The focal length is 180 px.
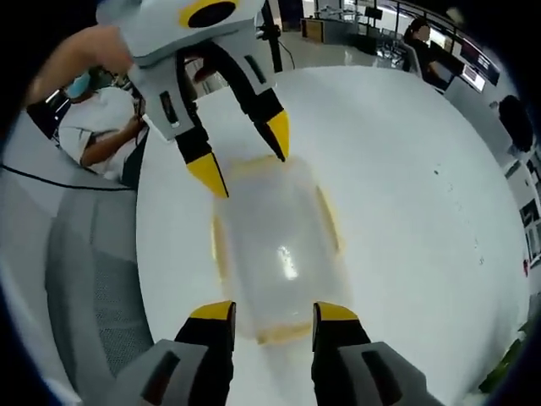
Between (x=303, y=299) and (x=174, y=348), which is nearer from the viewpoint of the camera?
(x=174, y=348)

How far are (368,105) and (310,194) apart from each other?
0.300 meters

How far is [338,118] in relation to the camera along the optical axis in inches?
11.92

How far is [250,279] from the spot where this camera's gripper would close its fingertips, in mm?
96

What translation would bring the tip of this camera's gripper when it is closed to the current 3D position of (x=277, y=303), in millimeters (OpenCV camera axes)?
(-4, 48, 69)

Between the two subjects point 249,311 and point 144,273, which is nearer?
point 249,311

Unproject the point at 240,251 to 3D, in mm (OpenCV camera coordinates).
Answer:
(-41, 46, 228)

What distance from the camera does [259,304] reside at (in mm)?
198

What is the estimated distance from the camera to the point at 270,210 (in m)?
0.245

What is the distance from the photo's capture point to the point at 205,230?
0.247m

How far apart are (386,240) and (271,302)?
17.1cm

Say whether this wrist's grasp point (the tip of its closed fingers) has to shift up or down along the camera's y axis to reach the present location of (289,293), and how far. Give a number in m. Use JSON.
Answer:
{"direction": "down", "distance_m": 0.036}

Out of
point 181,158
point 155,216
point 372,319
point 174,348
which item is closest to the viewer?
point 174,348

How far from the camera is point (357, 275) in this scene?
0.194 m

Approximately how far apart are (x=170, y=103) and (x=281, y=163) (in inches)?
8.09

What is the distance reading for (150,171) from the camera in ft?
1.071

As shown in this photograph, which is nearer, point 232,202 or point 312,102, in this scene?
point 232,202

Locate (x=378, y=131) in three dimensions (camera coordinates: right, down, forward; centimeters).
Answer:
(21.1, -17.0, 27.9)

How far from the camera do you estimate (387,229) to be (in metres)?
0.209

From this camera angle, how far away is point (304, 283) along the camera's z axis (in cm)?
20.1

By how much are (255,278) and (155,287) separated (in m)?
0.167

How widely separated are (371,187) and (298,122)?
185mm

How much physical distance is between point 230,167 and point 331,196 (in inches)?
6.69

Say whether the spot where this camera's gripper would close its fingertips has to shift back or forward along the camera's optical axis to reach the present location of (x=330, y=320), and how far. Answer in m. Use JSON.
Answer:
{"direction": "back", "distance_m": 0.048}

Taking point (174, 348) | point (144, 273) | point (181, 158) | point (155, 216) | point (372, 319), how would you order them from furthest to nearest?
point (181, 158) → point (155, 216) → point (144, 273) → point (372, 319) → point (174, 348)

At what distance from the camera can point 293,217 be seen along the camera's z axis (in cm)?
23.6

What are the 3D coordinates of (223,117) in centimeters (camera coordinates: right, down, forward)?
(-11.0, -22.5, 35.1)
